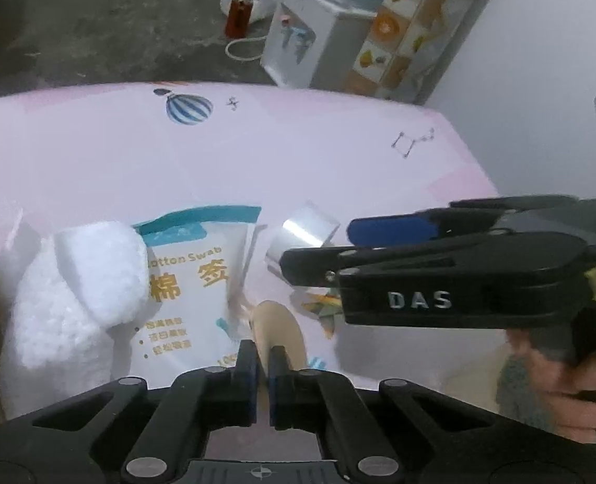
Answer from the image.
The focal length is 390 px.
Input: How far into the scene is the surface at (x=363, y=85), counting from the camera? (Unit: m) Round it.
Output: 0.91
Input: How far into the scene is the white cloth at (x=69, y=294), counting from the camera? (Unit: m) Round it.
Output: 0.15
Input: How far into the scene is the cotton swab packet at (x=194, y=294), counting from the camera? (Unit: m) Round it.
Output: 0.20
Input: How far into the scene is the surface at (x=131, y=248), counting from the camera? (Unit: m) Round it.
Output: 0.19
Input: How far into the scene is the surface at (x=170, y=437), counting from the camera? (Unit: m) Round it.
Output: 0.07
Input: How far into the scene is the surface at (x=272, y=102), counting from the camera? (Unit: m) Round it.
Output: 0.35
